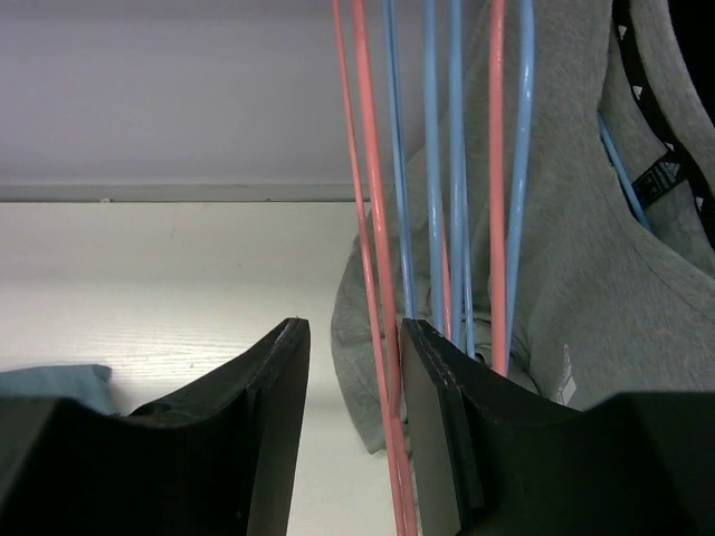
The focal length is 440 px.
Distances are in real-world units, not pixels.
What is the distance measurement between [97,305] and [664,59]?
1.897ft

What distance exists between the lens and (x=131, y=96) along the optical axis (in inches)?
18.00

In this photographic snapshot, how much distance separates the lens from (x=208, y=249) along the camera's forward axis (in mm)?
562

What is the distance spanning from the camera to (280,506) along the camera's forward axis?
0.331 ft

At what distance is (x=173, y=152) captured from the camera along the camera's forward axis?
1.776ft

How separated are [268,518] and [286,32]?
399 millimetres

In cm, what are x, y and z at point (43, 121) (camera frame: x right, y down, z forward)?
(-35.1, -16.4, 49.1)

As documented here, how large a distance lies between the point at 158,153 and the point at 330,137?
8.56 inches

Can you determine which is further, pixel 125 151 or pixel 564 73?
pixel 125 151

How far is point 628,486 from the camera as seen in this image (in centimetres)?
3.1

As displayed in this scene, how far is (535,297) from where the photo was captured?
362 mm

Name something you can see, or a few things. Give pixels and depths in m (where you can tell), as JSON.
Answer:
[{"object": "hanger", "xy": [381, 245]}, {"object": "grey shirt", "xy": [580, 279], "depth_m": 0.280}, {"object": "blue hangers", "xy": [437, 168]}]

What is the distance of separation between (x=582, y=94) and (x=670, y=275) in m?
0.111

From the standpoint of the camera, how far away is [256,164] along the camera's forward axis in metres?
0.564

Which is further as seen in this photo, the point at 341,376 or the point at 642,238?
the point at 341,376

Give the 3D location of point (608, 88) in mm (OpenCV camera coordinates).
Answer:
(134, -93, 229)

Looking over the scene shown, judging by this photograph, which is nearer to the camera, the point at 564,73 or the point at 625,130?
the point at 625,130

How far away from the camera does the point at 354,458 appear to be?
0.466 m
